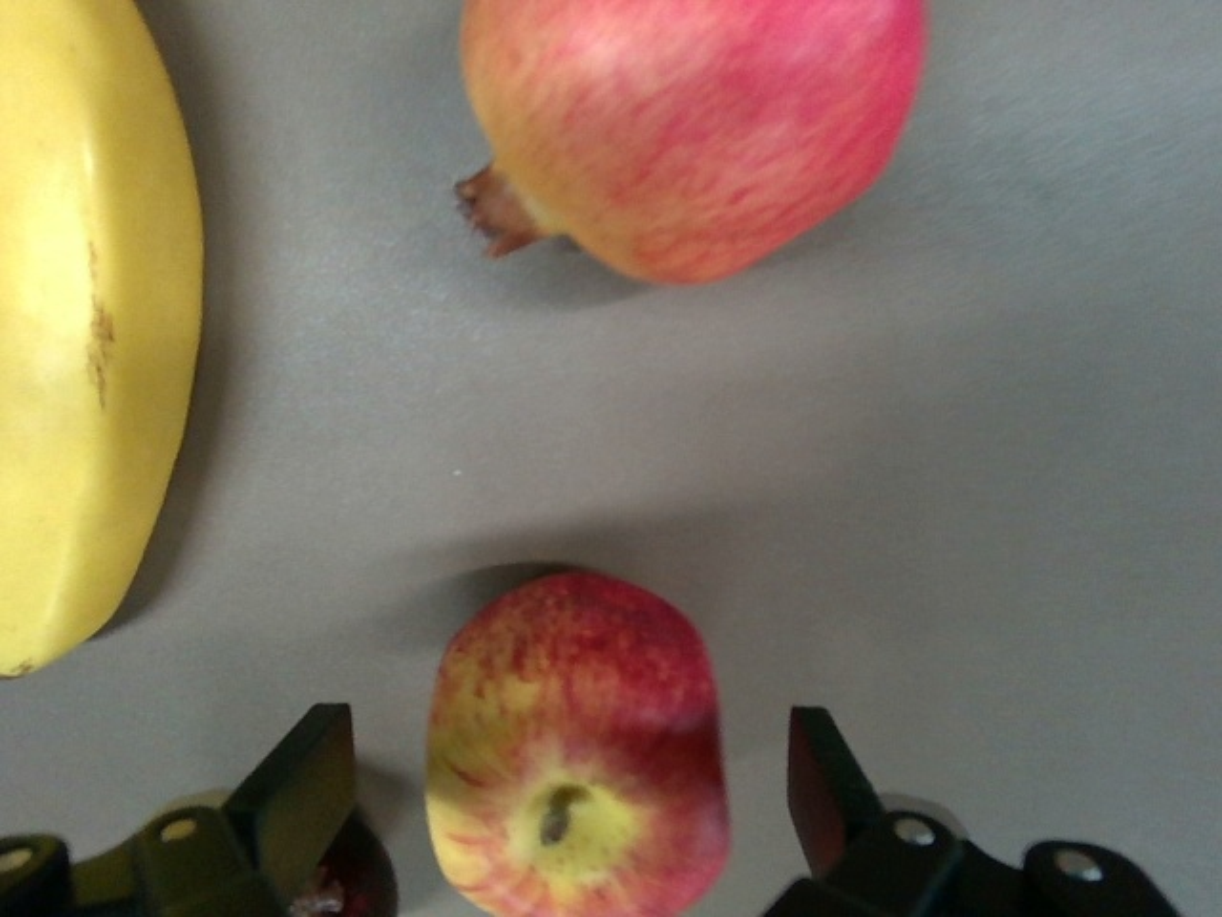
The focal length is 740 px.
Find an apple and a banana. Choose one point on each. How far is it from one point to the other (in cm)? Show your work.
Apple: at (575, 784), depth ≈ 14.2 cm
Banana: at (100, 195), depth ≈ 14.2 cm
Difference in the image plane ≈ 14.6 cm
Depth difference = 14.2 - 14.2 = 0.0 cm
Straight-line distance = √(difference in the image plane² + depth difference²) = √(14.6² + 0.0²) = 14.6 cm
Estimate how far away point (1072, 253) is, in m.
0.174
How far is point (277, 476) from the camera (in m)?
0.194
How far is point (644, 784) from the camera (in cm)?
14.2
